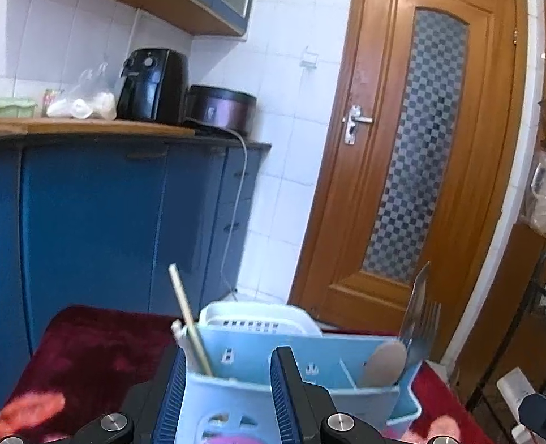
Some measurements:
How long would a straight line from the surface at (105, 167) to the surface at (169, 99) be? about 20.2 inches
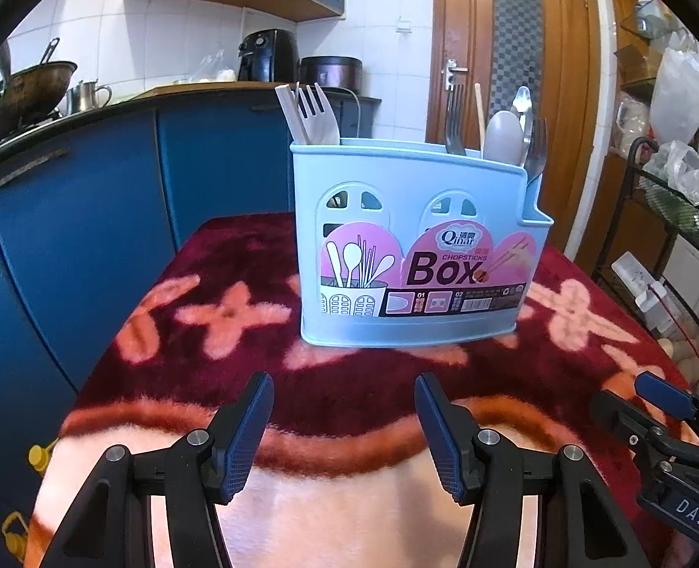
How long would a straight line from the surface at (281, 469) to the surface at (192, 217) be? about 26.0 inches
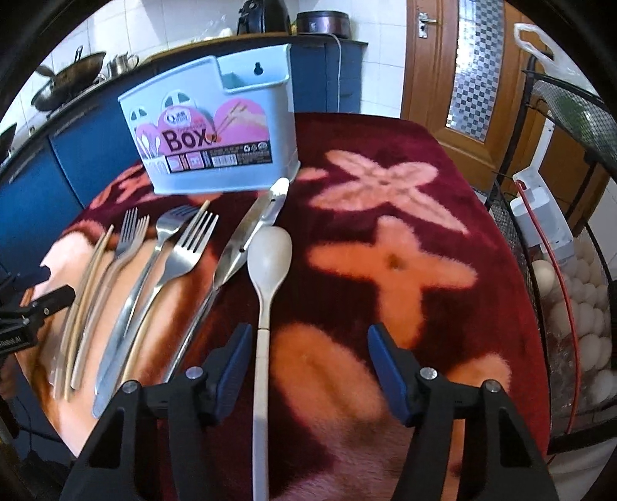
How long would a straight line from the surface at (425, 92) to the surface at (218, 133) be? about 54.8 inches
